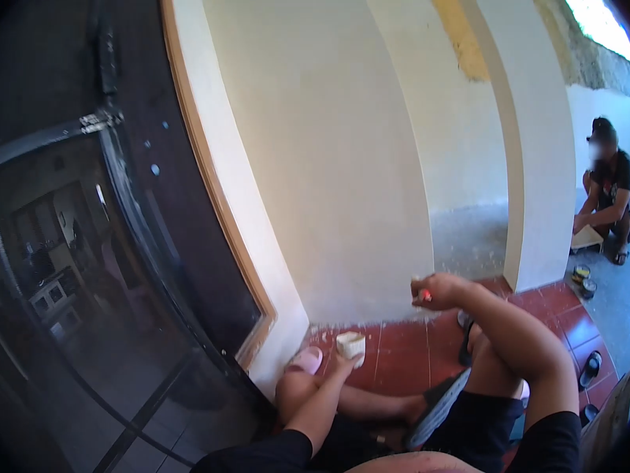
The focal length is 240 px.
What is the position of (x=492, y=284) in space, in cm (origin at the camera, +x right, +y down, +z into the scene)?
(87.9, 24.1, 94.3)

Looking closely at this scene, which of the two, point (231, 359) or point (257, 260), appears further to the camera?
point (257, 260)

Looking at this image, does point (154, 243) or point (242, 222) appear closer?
point (154, 243)

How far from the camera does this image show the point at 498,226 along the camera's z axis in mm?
1378

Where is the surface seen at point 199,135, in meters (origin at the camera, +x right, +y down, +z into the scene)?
(-0.348, -0.304, 0.627)

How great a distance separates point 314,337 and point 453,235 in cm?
121.0

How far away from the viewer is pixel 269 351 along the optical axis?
2.587 feet

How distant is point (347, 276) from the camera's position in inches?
37.48

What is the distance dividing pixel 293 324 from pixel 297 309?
7.6cm

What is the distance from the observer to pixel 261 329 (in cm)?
80.8

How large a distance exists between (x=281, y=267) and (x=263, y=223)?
0.648 feet

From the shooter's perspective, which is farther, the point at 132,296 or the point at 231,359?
the point at 132,296

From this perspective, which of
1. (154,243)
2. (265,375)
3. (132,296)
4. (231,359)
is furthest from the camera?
(132,296)

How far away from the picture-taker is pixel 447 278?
1.391ft

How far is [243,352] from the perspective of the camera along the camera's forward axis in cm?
69.1

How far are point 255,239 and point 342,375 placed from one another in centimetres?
54.6

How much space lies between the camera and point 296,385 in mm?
570

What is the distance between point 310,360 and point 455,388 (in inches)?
21.79

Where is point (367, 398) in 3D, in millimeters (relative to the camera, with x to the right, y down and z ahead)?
(153, 466, 574)

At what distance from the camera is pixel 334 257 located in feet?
3.03

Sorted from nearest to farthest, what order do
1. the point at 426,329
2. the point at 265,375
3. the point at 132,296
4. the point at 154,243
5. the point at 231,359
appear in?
the point at 154,243 < the point at 231,359 < the point at 265,375 < the point at 426,329 < the point at 132,296

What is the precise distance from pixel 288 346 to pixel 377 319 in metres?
0.41

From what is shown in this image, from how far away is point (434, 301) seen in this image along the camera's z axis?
0.42 m
